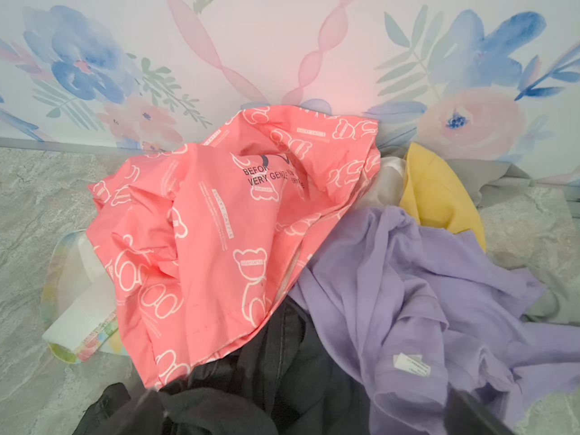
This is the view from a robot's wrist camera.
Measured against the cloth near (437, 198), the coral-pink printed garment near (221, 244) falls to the left in the image.
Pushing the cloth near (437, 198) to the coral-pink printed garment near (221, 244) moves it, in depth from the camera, closer
